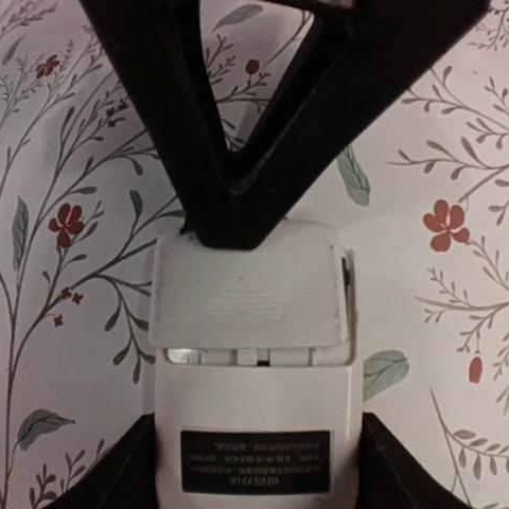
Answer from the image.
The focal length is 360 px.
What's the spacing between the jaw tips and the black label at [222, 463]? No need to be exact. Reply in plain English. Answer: The gap between the jaw tips and the black label at [222, 463] is about 2 centimeters.
